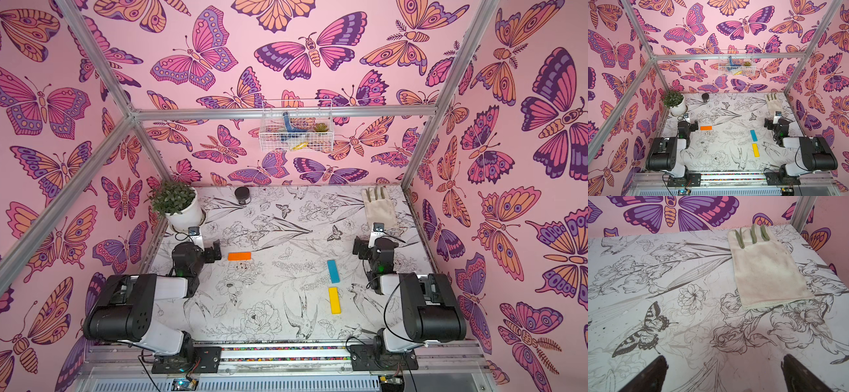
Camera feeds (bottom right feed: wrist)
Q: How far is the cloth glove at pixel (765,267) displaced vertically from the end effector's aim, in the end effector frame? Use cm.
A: 1.9 up
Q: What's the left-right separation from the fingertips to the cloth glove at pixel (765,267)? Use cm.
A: 8.5 right
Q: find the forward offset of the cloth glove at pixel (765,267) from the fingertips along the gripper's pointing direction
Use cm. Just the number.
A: 19.2
